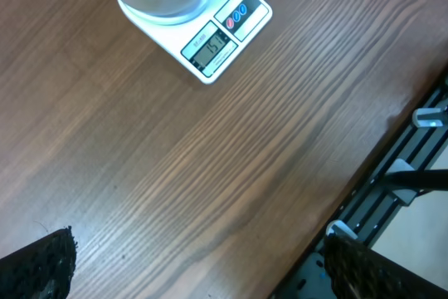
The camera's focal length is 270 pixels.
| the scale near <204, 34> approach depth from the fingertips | 0.341m |
